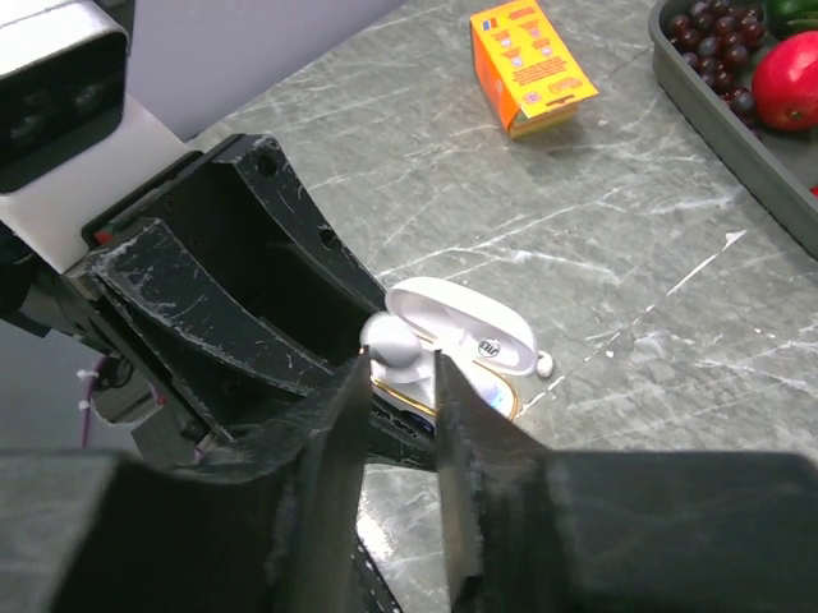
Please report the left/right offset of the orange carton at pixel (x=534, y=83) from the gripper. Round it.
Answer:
4 inches right.
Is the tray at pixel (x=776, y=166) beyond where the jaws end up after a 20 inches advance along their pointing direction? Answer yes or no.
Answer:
No.
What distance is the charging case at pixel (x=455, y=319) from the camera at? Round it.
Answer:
6 inches.
